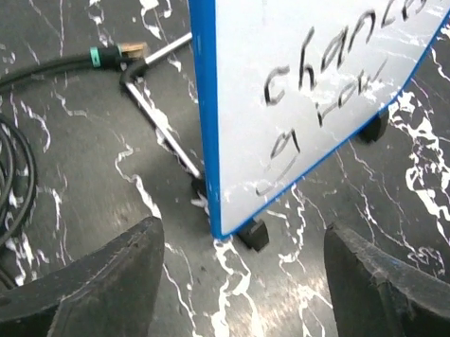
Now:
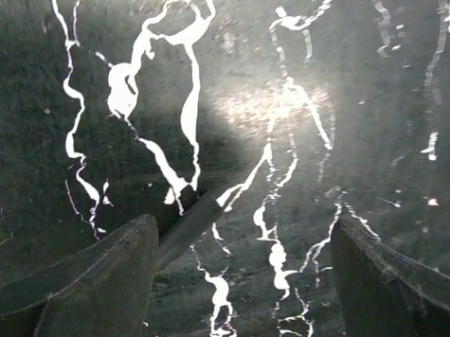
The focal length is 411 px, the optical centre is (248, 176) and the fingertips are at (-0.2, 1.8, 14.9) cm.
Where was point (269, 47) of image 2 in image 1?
[282, 275]
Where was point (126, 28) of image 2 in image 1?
[213, 296]
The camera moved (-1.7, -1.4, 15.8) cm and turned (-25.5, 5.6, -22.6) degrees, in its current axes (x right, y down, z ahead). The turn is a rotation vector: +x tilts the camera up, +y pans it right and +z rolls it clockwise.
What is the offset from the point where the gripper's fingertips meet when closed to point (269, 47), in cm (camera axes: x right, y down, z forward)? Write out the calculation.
Same point in image 1: (282, 275)
Lens distortion: small
Corrected for the turn = (282, 275) rotated by (25.5, -5.6, 22.6) degrees = (238, 91)
Disparity in y = 91 - 47 = 44 px
Pixels from centre = 91 - 176 = -85 px
Depth = (focal length * move down - pixels from centre * move ahead) / disparity = (411 * (-1.4) - (-85) * 15.8) / 44 = (-575.4 - (-1343)) / 44 = 767.6 / 44 = 17.4 cm
Right of the camera = (x - centre x) * depth / focal length = (269 - 248) * 17.4 / 411 = 0.9 cm
Down from the camera = (y - centre y) * depth / focal length = (47 - 176) * 17.4 / 411 = -5.5 cm
Offset = (right, down, depth) - fingertips = (0.9, -5.5, 17.4) - (-0.2, 1.8, 14.9) = (1.1, -7.3, 2.5) cm
Between the fingers? no
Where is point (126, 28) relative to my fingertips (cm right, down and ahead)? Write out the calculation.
Same point in image 1: (213, 296)
Lens distortion: small
Corrected for the turn = (213, 296) rotated by (25.5, -5.6, 22.6) degrees = (166, 84)
Disparity in y = 84 - 28 = 56 px
Pixels from centre = 84 - 176 = -92 px
Depth = (focal length * move down - pixels from centre * move ahead) / disparity = (411 * (-1.4) - (-92) * 15.8) / 56 = (-575.4 - (-1453.6)) / 56 = 878.2 / 56 = 15.7 cm
Right of the camera = (x - centre x) * depth / focal length = (126 - 248) * 15.7 / 411 = -4.7 cm
Down from the camera = (y - centre y) * depth / focal length = (28 - 176) * 15.7 / 411 = -5.7 cm
Offset = (right, down, depth) - fingertips = (-4.7, -5.7, 15.7) - (-0.2, 1.8, 14.9) = (-4.5, -7.5, 0.8) cm
Between the fingers? no
